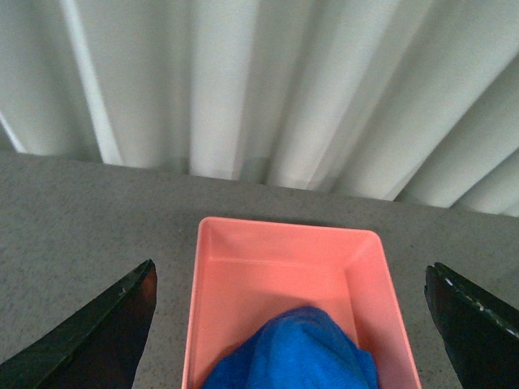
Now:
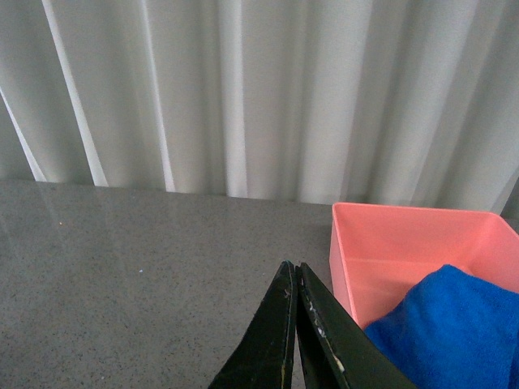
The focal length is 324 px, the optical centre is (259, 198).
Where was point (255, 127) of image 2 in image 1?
[119, 90]
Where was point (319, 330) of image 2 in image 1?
on the gripper
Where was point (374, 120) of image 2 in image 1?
[275, 93]
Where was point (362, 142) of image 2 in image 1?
[261, 116]
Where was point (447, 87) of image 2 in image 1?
[360, 77]
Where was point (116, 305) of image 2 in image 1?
out of view
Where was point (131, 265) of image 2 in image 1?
out of view
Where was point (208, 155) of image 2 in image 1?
[66, 108]
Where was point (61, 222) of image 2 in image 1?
out of view
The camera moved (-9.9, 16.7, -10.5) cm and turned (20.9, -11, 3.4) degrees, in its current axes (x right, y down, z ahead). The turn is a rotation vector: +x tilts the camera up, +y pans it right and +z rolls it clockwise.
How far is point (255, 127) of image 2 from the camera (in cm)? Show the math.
In image 1: (119, 90)
Lens distortion: small
Without the rotation = (119, 90) rotated by (-20.9, 11, -3.4) degrees = (191, 221)
Shift in y = 221 − 127 = 94 px
Pixels from centre = 221 − 198 = 23 px
Depth = (focal length × move down − pixels from centre × move ahead) / shift = (324 × 16.7 − 23 × (-10.5)) / 94 = (5410.8 − (-241.5)) / 94 = 5652.3 / 94 = 60.1 cm
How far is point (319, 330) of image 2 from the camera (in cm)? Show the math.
In image 1: it moves with the camera, so can't triangulate
Estimated depth ≈ 7.1 cm
